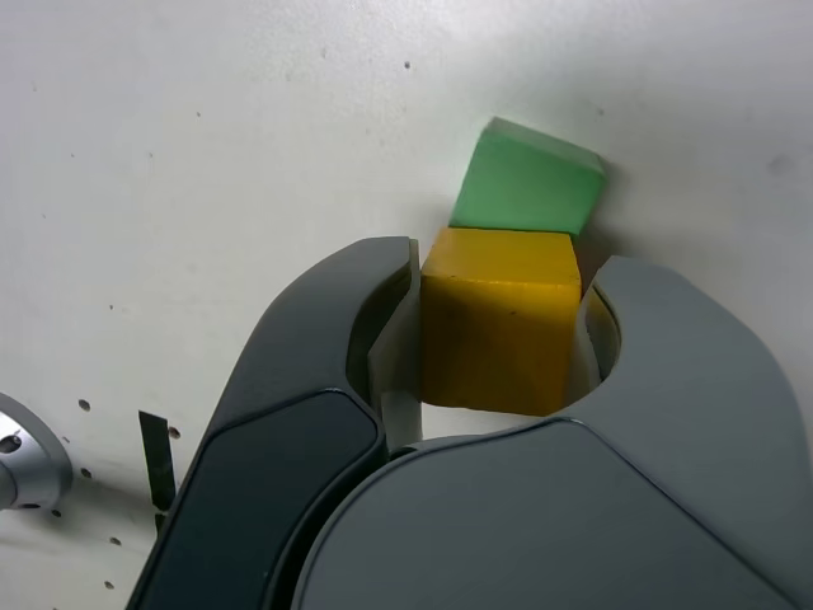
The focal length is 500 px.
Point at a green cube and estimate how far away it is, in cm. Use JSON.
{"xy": [526, 182], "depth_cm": 15.1}
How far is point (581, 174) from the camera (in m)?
0.149
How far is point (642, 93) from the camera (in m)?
0.167
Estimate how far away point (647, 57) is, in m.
0.162
